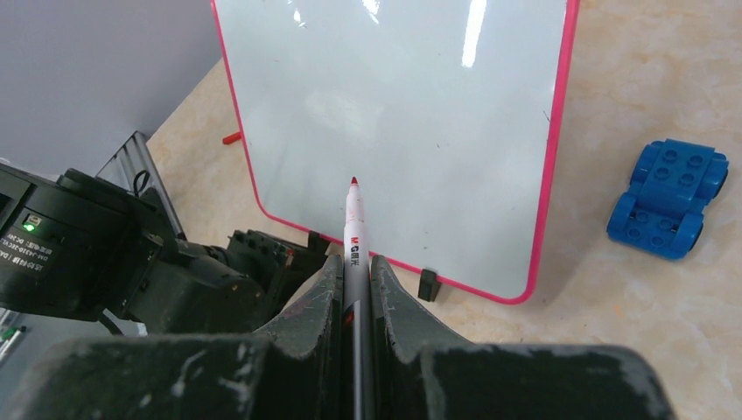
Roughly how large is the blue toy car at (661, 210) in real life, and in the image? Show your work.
True span: about 9.1 cm
Endpoints: (643, 249), (693, 144)
Span in the image = sqrt((693 - 643)^2 + (249 - 144)^2) = 116 px
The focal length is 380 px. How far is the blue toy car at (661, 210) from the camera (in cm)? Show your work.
Distance from the camera = focal length * true span / span in the image = 380 * 9.1 / 116 = 29.8 cm
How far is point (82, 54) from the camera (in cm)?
68.9
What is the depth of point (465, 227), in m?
0.303
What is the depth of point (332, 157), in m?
0.350
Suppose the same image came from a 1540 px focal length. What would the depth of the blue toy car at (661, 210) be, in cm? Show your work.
Distance from the camera = focal length * true span / span in the image = 1540 * 9.1 / 116 = 120.8 cm
